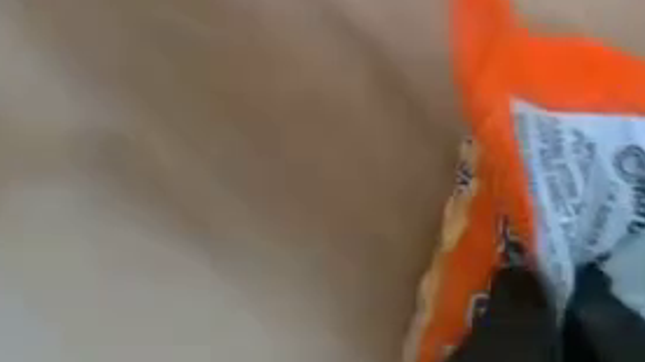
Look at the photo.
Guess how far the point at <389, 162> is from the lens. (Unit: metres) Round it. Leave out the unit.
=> 0.12
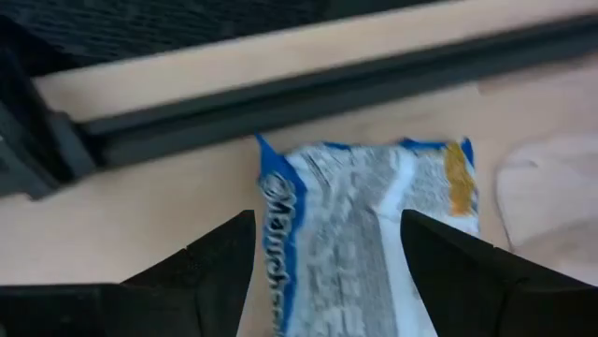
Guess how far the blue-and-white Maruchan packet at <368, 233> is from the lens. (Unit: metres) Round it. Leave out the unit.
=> 0.13
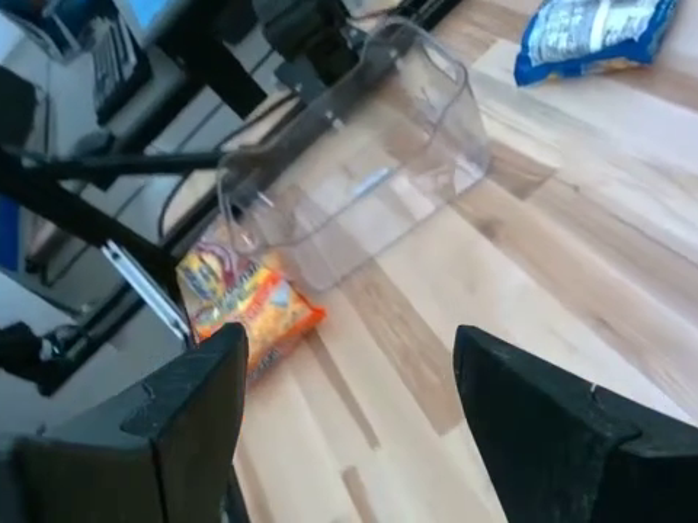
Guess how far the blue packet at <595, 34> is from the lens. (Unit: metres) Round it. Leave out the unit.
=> 0.42
